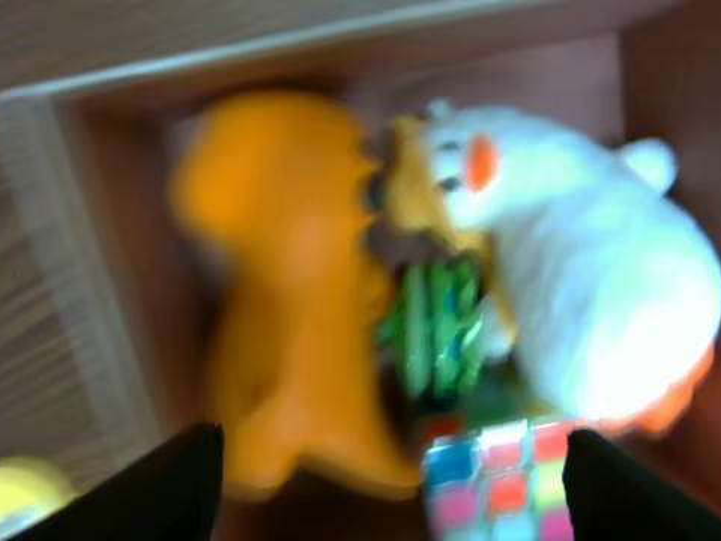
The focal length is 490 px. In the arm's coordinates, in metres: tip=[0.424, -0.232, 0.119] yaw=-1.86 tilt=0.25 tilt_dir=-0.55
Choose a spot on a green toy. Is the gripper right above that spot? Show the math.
Green toy: at (430, 325)
Where the gripper would land: (379, 311)
Error right in the picture ≈ 0.017 m
Error up in the picture ≈ -0.002 m
Picture right, in the arm's axes = (cos(yaw), sin(yaw)) = (cos(-1.86), sin(-1.86)) = (-0.285, -0.958)
Picture up, in the arm's axes = (-sin(yaw), cos(yaw)) = (0.958, -0.285)
Move = error right × picture right + error up × picture up = 0.017 × (-0.285, -0.958) + (-0.002) × (0.958, -0.285) = (-0.007, -0.016) m
New position = tip + move = (0.424, -0.232) + (-0.007, -0.016) = (0.417, -0.248) m
Distance to move = √((-0.007)² + (-0.016)²) = 0.017 m
Lined up (within 0.02 m)? 0.017 < 0.02, so yes
